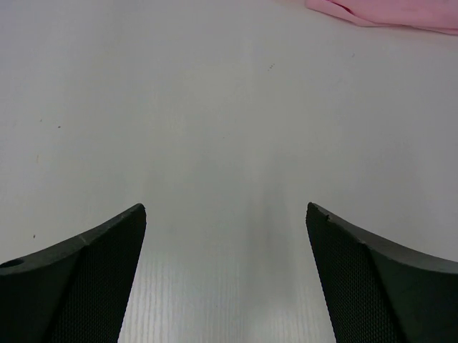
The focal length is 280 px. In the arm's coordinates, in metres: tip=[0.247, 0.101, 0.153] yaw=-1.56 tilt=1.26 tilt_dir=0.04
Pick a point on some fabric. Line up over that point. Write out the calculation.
Fabric: pixel (426, 14)
Going straight down, the gripper lands at: (238, 246)
Error right in the image ≈ 0.247 m
Error up in the image ≈ 0.279 m
Image right, in the arm's axes = (cos(yaw), sin(yaw)) = (cos(-1.56), sin(-1.56)) = (0.011, -1.000)
Image up, in the arm's axes = (-sin(yaw), cos(yaw)) = (1.000, 0.011)
Move = error right × image right + error up × image up = 0.247 × (0.011, -1.000) + 0.279 × (1.000, 0.011) = (0.282, -0.244) m
Target = tip + move = (0.247, 0.101) + (0.282, -0.244) = (0.529, -0.143) m
Length of the move = √(0.282² + (-0.244)²) = 0.373 m
Lined up to begin with (within 0.02 m)? 0.373 ≥ 0.02, so no
